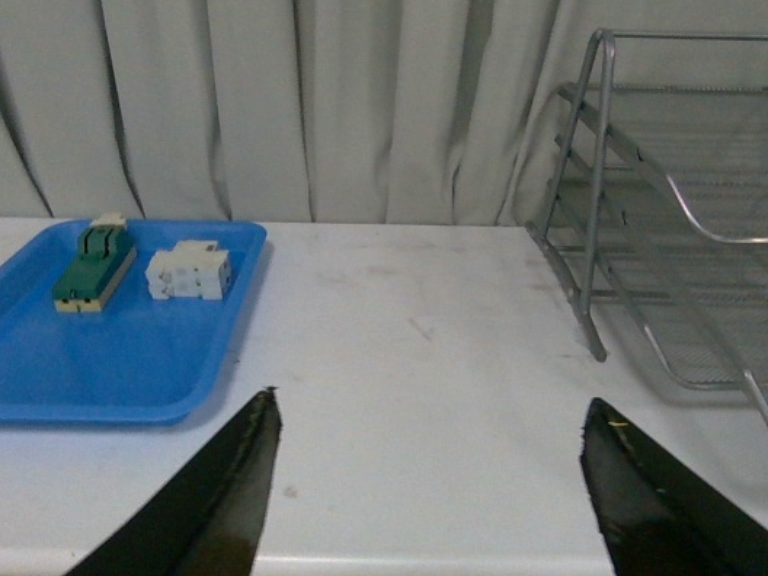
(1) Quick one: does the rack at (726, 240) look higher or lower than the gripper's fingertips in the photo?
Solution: higher
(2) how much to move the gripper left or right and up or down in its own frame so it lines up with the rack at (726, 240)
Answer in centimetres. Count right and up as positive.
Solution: 23.3, -10.6
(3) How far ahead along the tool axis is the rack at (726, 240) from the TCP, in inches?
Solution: 10.6
